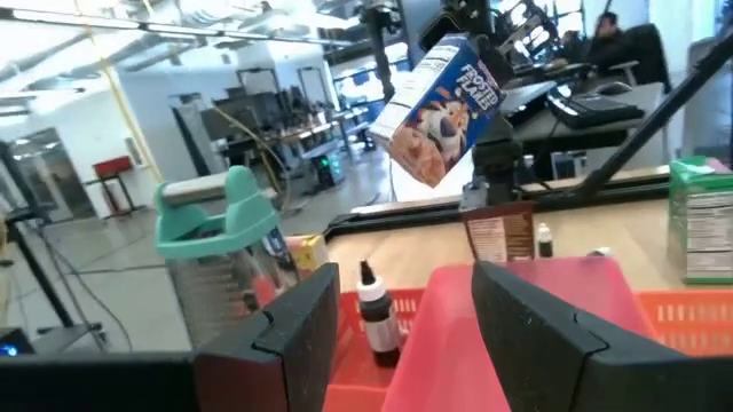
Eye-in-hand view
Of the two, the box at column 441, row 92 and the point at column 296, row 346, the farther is the box at column 441, row 92.
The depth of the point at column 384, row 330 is 15.0 in.
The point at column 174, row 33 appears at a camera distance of 193.0 in.
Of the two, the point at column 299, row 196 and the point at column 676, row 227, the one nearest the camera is the point at column 676, row 227.
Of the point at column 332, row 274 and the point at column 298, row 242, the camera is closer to the point at column 332, row 274.
